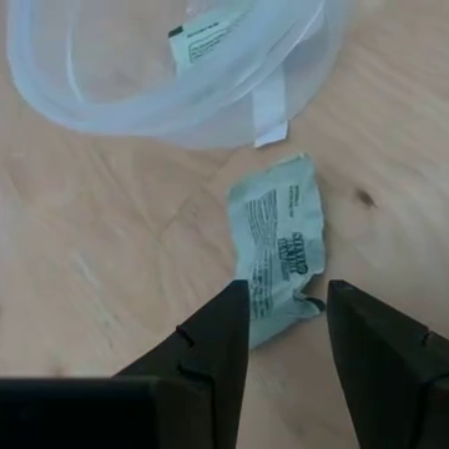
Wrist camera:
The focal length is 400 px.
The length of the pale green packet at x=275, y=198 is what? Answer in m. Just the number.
0.046
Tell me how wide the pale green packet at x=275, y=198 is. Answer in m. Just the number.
0.026
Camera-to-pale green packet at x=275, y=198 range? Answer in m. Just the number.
0.119
